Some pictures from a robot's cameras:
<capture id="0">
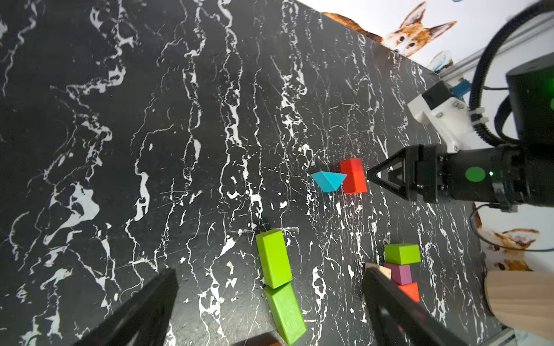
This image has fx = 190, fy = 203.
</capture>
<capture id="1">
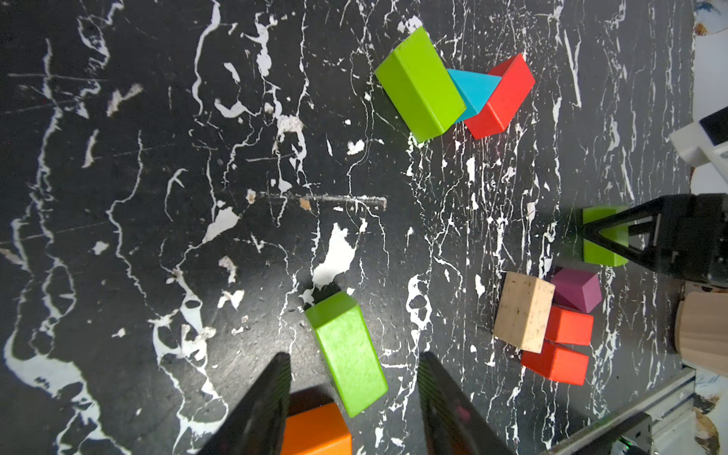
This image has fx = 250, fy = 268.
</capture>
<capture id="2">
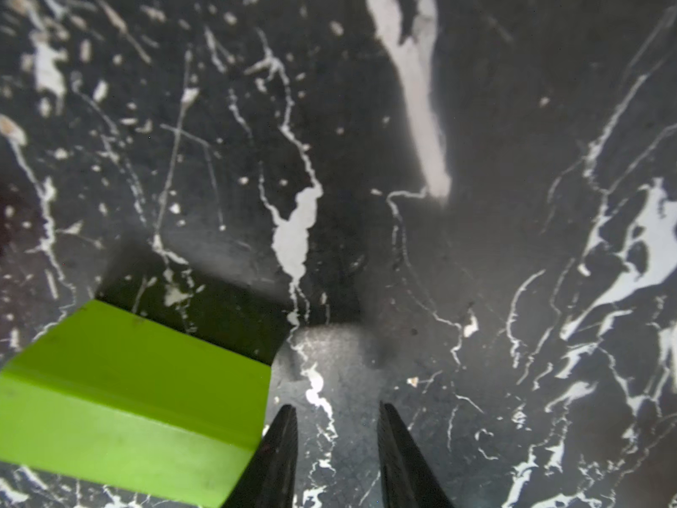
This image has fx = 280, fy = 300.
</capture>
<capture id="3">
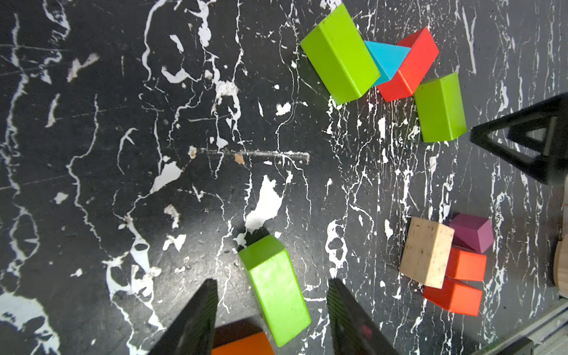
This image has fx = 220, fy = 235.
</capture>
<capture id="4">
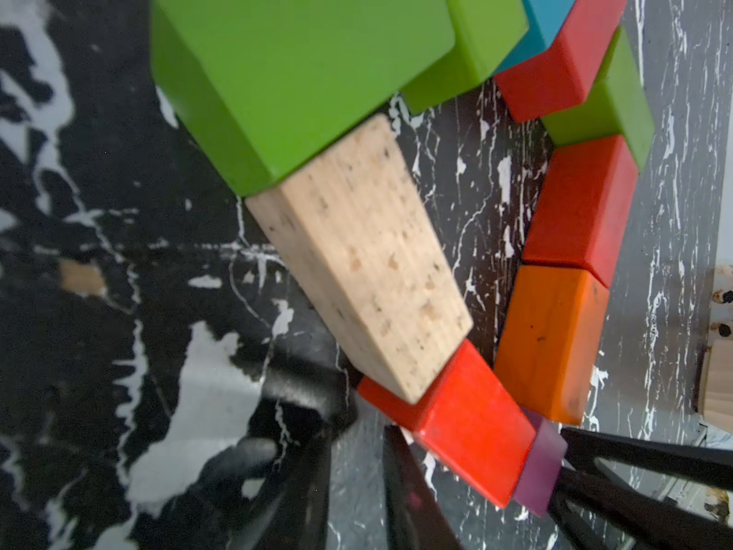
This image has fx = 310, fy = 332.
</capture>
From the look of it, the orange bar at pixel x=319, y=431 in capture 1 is 153 mm from the camera.
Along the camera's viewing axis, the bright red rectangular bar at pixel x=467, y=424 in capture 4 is 91 mm out.
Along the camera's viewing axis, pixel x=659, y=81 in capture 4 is 245 mm out.
